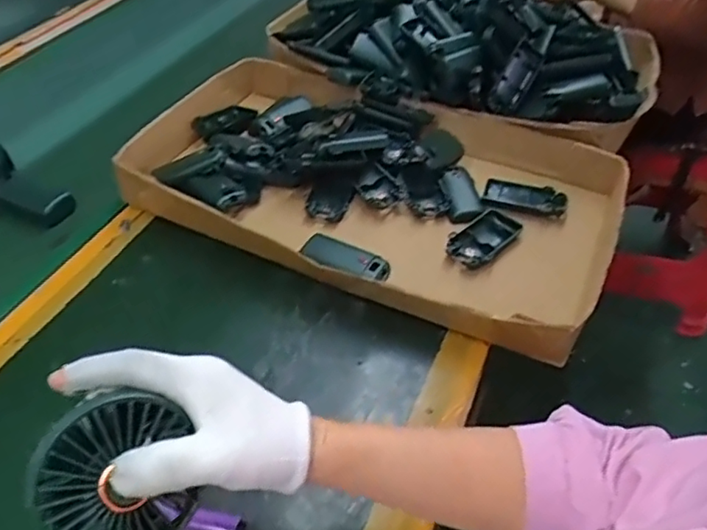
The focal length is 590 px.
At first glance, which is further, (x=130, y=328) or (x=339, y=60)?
(x=339, y=60)

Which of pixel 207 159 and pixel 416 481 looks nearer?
pixel 416 481

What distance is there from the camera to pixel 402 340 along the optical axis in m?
0.56

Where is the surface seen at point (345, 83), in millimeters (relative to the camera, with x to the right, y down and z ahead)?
(-10, -239, 774)

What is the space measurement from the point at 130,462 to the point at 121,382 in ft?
0.15

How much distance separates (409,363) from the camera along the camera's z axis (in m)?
0.54

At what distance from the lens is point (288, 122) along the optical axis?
2.415 feet

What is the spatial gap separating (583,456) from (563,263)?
1.101ft

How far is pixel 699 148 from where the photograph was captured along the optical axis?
1176 millimetres

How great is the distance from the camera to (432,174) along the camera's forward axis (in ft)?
2.32

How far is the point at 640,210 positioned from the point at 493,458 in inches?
47.82

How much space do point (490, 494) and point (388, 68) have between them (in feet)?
1.95

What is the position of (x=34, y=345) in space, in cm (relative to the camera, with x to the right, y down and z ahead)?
(-28.9, 7.3, 53.2)

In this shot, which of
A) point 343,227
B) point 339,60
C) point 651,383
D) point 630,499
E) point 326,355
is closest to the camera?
point 630,499

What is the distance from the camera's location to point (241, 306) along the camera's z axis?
0.59 m

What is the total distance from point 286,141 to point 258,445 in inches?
17.86

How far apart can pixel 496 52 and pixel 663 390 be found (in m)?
0.97

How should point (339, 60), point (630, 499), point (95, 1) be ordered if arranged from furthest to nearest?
point (95, 1)
point (339, 60)
point (630, 499)

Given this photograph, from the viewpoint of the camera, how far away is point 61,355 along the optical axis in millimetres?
525

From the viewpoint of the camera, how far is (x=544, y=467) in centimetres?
36.9

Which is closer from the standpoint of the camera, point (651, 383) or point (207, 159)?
point (207, 159)

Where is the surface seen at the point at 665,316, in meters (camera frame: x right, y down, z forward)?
(0.748, 0.124, 1.411)

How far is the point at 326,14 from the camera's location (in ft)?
2.77
